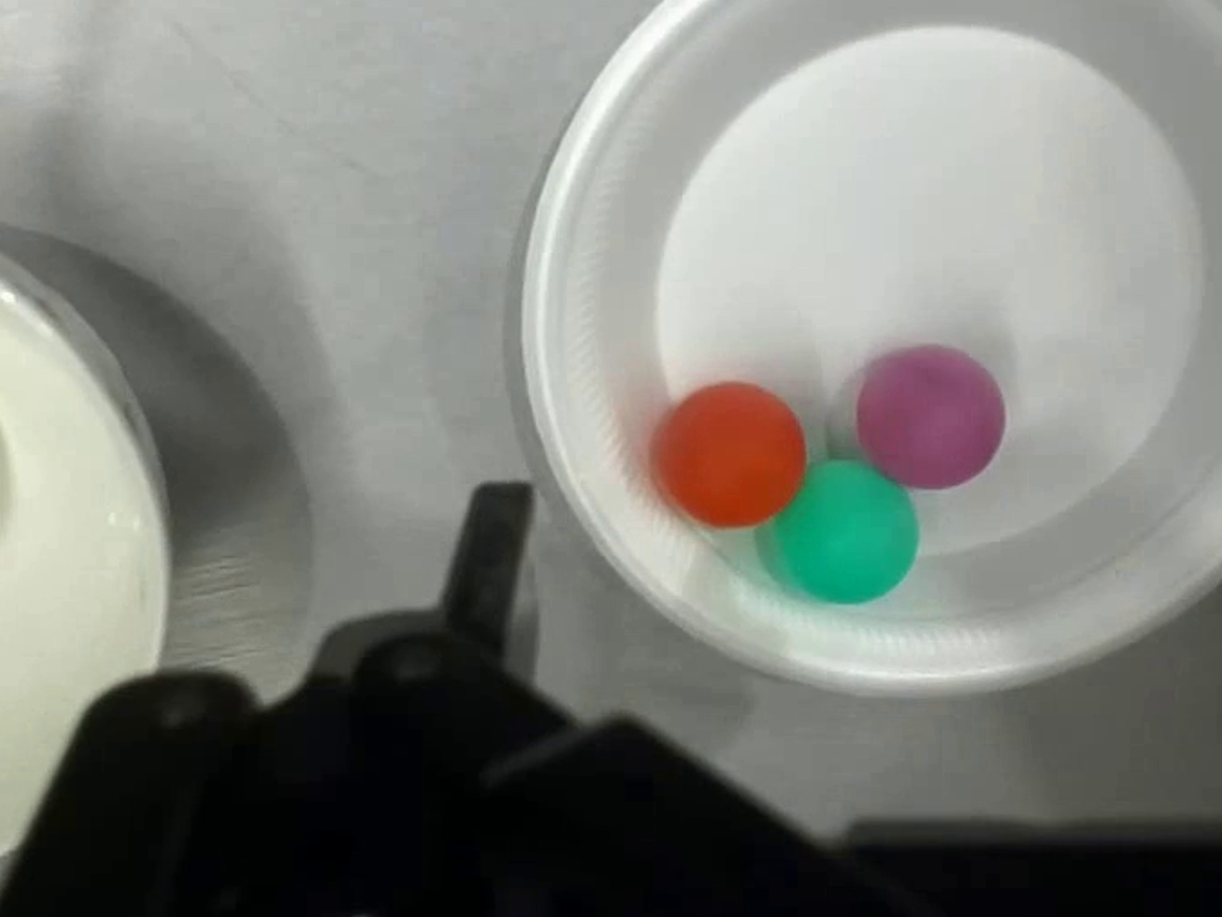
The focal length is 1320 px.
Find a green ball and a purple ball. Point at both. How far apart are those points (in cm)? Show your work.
Green ball: at (845, 531), depth ≈ 34.6 cm
Purple ball: at (934, 414), depth ≈ 34.3 cm
Gap in the image plane ≈ 3.8 cm
Depth gap = 34.6 − 34.3 = 0.3 cm
Straight-line distance = √(gap in the image plane² + depth gap²) = √(3.8² + 0.3²) = 3.8 cm
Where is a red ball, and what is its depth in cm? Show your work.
Position in the image: (724, 455)
Edge pixels: (652, 454), (805, 454)
Span in the image = 805 − 652 = 153 px
Physical span ≈ 4.1 cm
Depth = focal length × physical span ÷ span in the image = 1320 × 4.1 ÷ 153 = 35.4 cm
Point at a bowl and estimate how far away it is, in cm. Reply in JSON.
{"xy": [964, 130], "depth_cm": 35.5}
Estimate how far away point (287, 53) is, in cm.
34.3
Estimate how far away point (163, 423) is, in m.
0.370
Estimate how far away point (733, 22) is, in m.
0.327
